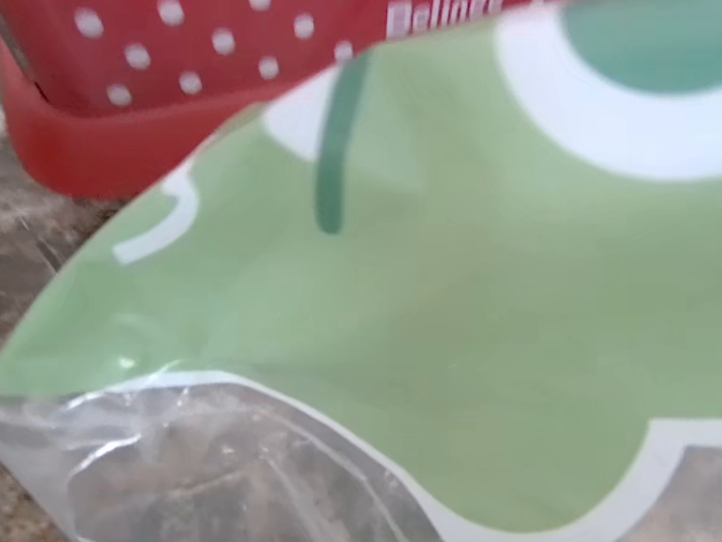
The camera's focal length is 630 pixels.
From the lens, pixel (2, 281) is about 21 centimeters away.
In camera coordinates, pixel (270, 40) has a depth of 19 centimeters.
The z-distance from the camera to pixel (222, 14) is 18 centimeters.
Measured from the camera, pixel (6, 164) is 24 centimeters away.
Looking through the camera, pixel (21, 77) is about 20 centimeters away.
Pixel (10, 444) lies at roughly 18 centimeters from the camera.
